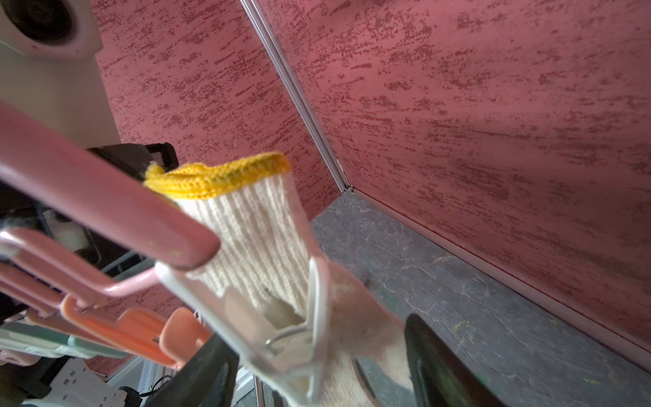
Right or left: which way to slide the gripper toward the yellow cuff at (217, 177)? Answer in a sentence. To center on the yellow cuff at (217, 177), the arm must translate left.
